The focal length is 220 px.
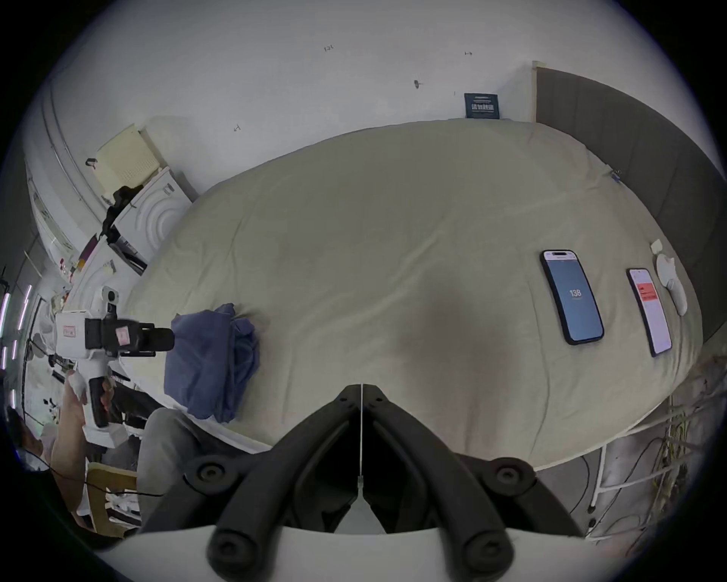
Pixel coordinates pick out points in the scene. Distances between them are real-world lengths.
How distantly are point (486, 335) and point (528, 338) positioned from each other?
0.056 meters

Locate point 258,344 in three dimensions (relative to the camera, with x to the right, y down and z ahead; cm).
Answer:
(-16.4, 8.3, 30.4)

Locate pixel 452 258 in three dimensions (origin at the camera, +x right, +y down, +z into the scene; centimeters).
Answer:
(13.0, -4.8, 29.6)

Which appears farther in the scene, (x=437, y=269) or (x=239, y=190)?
(x=239, y=190)

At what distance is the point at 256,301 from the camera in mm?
355

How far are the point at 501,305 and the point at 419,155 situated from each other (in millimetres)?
484

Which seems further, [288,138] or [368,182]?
[288,138]

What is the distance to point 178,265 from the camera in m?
0.570

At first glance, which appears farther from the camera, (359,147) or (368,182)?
(359,147)

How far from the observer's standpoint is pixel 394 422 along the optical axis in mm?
66

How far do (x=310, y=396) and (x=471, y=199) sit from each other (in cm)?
42.5

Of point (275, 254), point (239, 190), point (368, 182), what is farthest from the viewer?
point (239, 190)

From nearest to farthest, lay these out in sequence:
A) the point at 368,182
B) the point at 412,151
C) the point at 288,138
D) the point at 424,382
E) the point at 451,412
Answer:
the point at 451,412
the point at 424,382
the point at 368,182
the point at 412,151
the point at 288,138

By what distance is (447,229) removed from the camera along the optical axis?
1.081 ft

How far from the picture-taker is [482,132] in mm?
558

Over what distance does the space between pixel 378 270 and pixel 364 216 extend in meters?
0.142

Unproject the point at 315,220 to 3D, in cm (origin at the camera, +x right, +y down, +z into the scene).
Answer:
(-10.4, -15.2, 44.1)

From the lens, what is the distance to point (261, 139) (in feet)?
3.065

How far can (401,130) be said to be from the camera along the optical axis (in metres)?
0.717

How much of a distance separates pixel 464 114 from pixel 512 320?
3.574 feet

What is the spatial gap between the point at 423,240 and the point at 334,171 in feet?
1.363

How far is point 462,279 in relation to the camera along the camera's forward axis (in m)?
0.274

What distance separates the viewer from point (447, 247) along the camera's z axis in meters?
0.310
